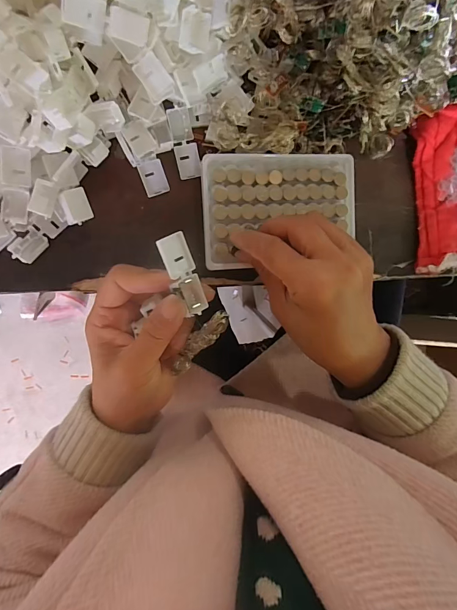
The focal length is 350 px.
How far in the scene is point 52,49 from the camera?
0.716ft

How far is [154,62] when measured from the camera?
9.55 inches

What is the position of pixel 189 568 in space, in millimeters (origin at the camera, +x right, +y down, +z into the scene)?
(-19, 130, 183)

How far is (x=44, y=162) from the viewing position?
0.26 metres

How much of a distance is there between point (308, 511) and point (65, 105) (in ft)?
0.97

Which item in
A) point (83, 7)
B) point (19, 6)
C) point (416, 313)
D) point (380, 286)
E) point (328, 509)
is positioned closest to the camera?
point (328, 509)

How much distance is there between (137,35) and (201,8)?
4.9cm

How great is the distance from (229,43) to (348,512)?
307mm

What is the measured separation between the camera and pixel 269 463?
21.1cm

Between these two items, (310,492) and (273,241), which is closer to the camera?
(310,492)

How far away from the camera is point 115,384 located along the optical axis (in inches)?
9.47

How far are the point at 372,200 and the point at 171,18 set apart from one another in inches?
8.64

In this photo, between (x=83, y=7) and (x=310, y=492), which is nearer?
(x=310, y=492)

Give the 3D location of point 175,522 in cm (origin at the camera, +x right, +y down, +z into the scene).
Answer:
(-3.0, 12.2, 20.6)

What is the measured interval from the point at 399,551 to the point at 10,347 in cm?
104.6

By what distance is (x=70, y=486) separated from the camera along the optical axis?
266 millimetres

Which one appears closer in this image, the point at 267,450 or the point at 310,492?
the point at 310,492

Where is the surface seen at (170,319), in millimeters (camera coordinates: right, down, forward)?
(-38, 9, 230)

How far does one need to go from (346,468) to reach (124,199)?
0.25m

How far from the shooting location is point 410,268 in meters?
0.33

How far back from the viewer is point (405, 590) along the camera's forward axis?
0.15m

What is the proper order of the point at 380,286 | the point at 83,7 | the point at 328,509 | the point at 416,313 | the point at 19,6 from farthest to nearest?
the point at 416,313 → the point at 380,286 → the point at 19,6 → the point at 83,7 → the point at 328,509

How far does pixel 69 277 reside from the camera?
0.946 ft
